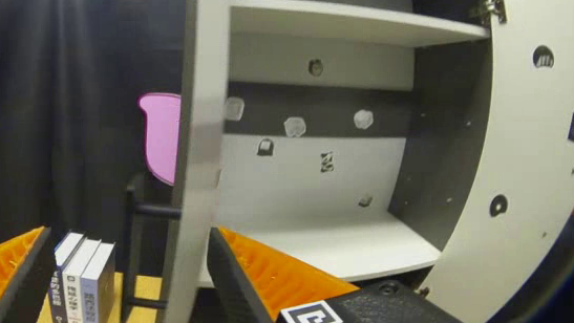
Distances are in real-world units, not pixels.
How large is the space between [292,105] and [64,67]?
1.821 feet

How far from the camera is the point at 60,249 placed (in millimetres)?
491

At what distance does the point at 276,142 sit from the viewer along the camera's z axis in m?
0.659

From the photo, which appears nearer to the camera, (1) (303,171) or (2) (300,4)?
(2) (300,4)

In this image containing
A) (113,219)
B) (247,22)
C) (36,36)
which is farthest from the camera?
(113,219)

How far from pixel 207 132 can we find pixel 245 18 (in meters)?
0.324

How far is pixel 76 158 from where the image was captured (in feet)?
2.326

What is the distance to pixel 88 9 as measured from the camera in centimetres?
63.9

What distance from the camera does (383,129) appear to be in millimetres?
689

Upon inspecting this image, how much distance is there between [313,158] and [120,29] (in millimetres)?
576

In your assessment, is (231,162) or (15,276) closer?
(15,276)

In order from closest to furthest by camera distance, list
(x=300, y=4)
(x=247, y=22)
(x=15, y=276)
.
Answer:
(x=15, y=276), (x=300, y=4), (x=247, y=22)

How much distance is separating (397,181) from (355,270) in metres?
0.291

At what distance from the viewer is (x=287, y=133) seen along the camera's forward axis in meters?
0.657

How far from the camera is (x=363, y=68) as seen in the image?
646mm

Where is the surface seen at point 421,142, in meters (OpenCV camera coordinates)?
(0.281, -0.025, 0.654)

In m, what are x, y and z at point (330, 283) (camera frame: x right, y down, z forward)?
(0.018, 0.046, 0.107)

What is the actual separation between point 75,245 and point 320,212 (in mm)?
491

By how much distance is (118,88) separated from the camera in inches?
28.44

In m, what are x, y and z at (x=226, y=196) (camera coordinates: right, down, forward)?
(-0.119, 0.081, 0.677)

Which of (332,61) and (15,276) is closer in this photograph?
(15,276)

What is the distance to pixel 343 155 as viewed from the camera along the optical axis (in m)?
0.689

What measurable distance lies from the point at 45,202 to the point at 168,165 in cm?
34.2
